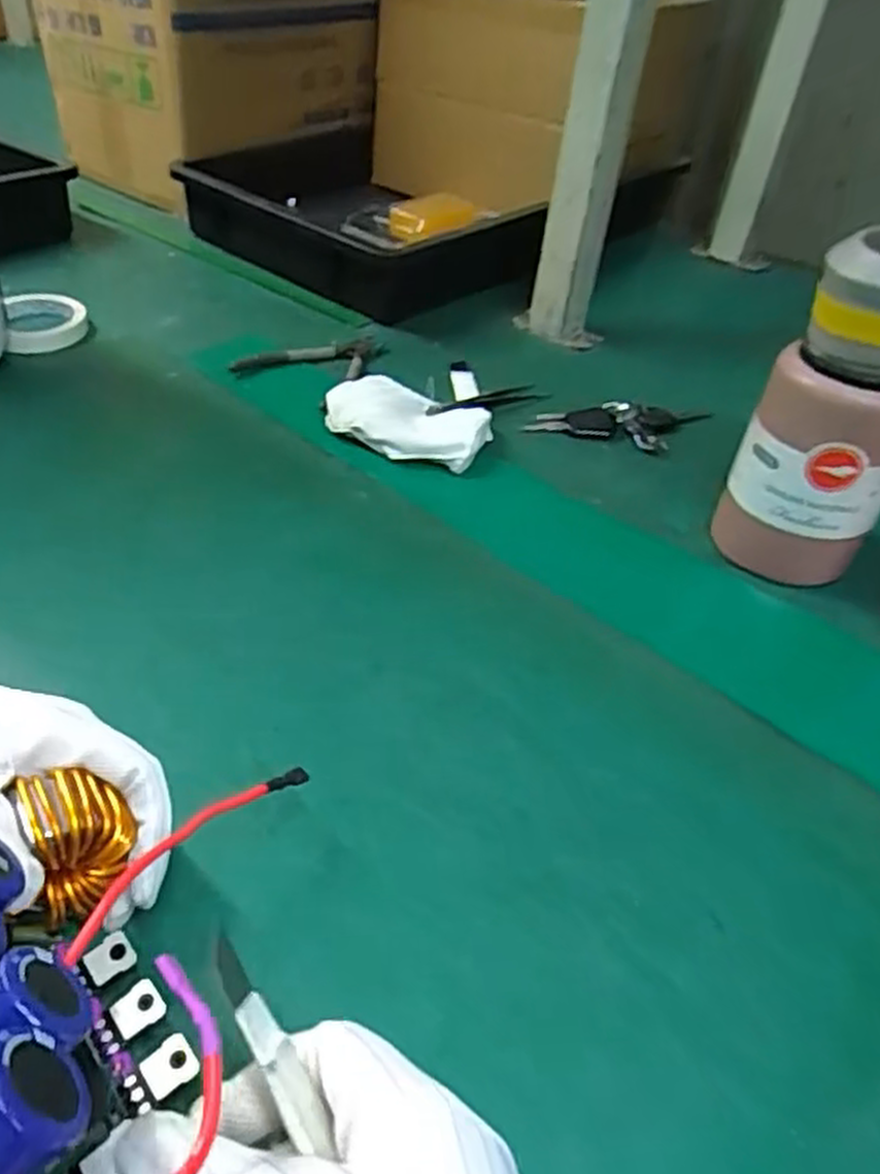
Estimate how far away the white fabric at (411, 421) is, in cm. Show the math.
Endpoints: (325, 396), (483, 449)
Actual size ≈ 13.4 cm
Size in the image = √((483 - 325)² + (449 - 396)²) = 167 px
Focal length ≈ 820 px
Depth = focal length × actual size / size in the image = 820 × 13.4 / 167 = 65.8 cm
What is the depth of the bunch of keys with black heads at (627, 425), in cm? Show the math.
Endpoints: (523, 430), (709, 417)
Actual size ≈ 15.5 cm
Size in the image = √((709 - 523)² + (430 - 417)²) = 186 px
Depth = focal length × actual size / size in the image = 820 × 15.5 / 186 = 68.3 cm
